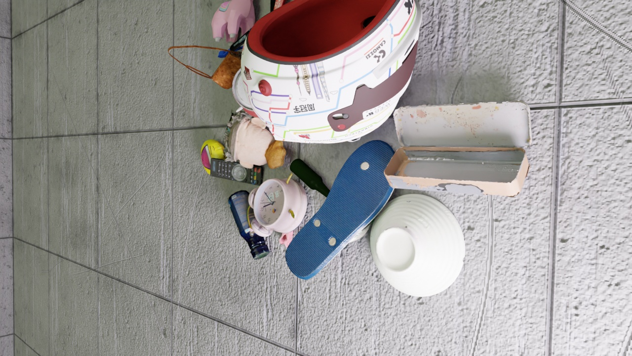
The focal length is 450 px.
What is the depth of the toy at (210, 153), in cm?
113.7
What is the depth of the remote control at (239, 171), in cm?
107.1
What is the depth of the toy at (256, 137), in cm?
100.0
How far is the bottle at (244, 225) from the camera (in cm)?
103.8
